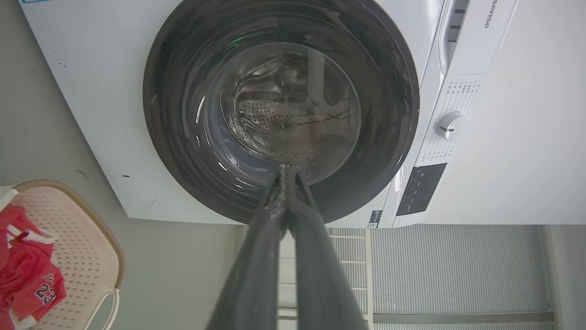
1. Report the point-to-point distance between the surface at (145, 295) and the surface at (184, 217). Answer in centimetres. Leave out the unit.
37.9
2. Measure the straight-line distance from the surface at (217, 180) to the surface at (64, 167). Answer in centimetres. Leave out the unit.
34.3
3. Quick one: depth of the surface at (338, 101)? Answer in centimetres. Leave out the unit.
44.5
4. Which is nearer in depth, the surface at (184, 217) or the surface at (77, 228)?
surface at (77, 228)
